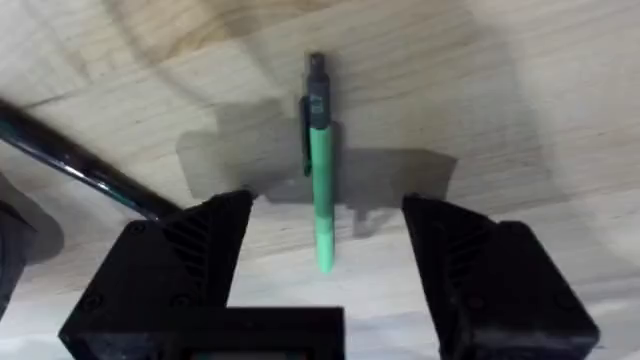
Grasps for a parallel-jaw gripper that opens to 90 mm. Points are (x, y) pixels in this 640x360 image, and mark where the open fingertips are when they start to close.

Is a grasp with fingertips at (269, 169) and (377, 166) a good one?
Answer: Yes

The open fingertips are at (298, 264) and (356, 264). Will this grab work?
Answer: No

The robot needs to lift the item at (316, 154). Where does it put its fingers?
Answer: [[292, 184], [355, 184]]

